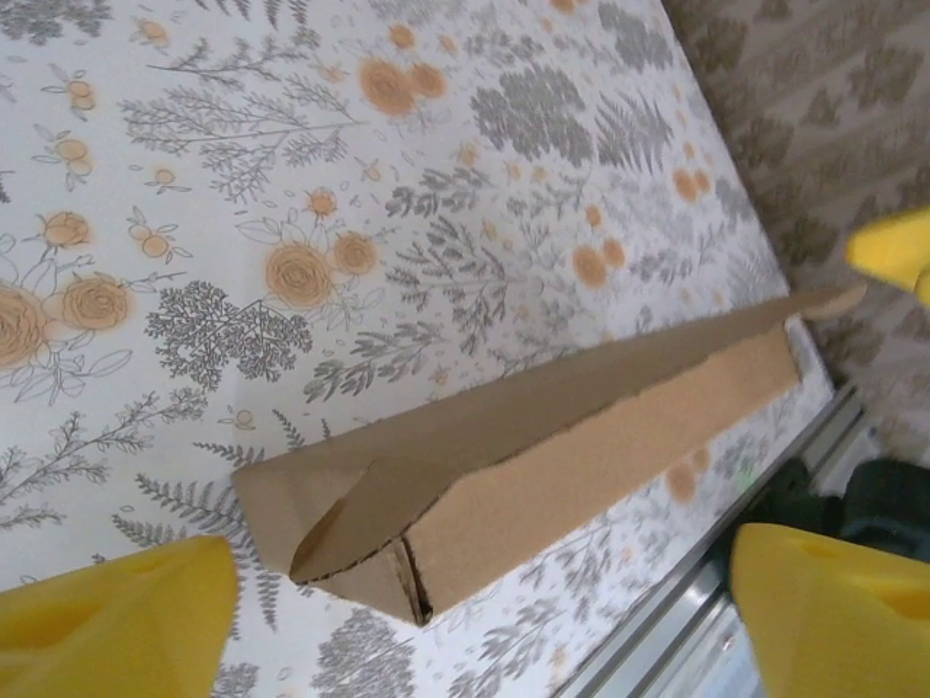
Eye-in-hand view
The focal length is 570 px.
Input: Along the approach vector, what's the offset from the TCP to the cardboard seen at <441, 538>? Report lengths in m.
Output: 0.061 m
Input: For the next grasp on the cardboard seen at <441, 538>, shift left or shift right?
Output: left
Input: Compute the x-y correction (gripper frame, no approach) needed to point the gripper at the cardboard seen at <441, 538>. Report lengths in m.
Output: 0.011 m to the left, 0.055 m down
